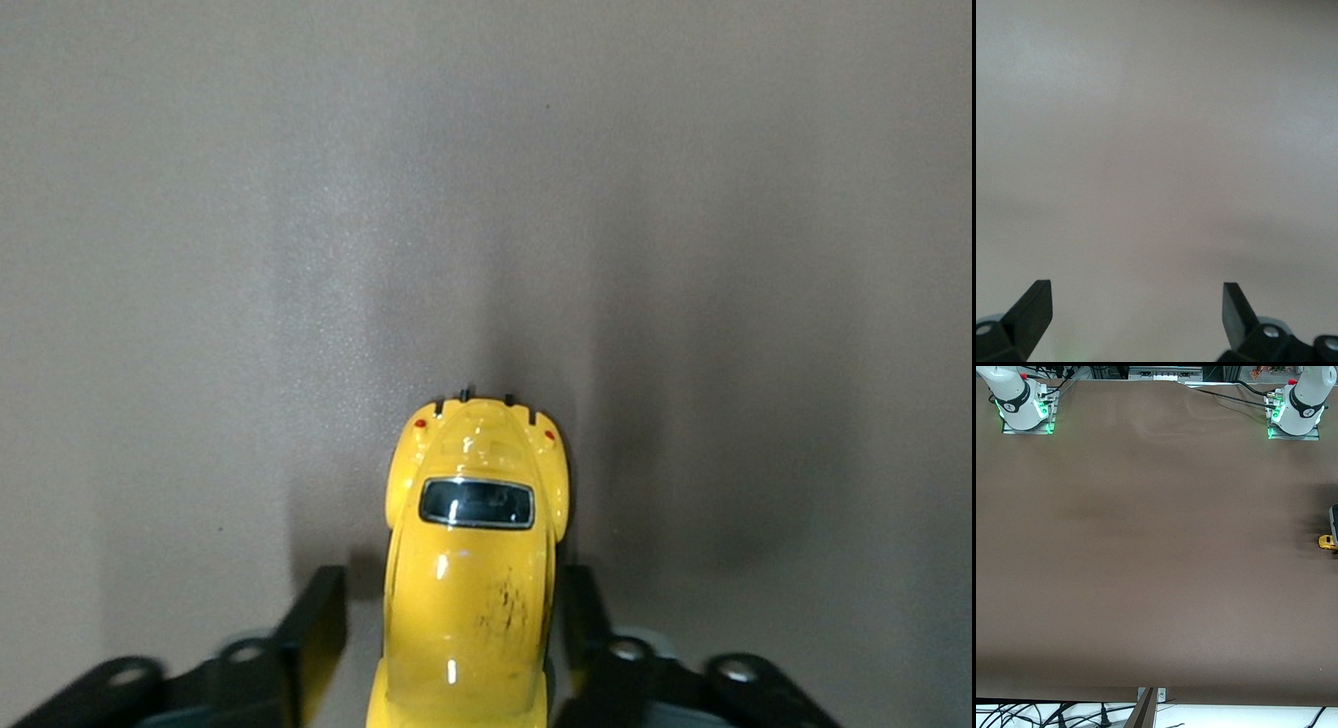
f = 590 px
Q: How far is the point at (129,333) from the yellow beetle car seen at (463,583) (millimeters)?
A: Looks like 115 millimeters.
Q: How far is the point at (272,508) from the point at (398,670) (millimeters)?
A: Looks like 63 millimeters.
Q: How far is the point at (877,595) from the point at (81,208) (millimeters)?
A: Looks like 248 millimeters.
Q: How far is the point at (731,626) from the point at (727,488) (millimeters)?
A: Looks like 41 millimeters.
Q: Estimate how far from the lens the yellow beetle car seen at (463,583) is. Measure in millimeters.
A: Depth: 125 millimeters.
